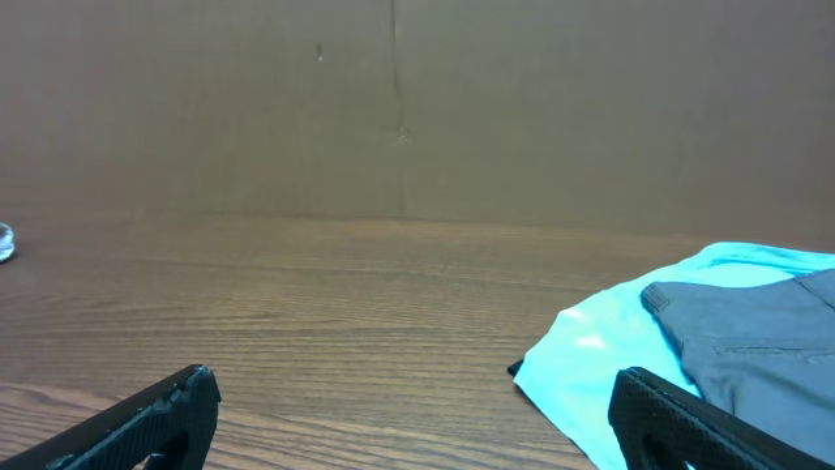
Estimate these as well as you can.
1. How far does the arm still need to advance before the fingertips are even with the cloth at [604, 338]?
The cloth at [604, 338]: 23.0 centimetres.
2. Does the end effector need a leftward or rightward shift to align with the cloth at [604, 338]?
Right, as far as I can tell.
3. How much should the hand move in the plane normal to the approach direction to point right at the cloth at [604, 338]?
Move the gripper 16.7 centimetres right and 16.9 centimetres down.
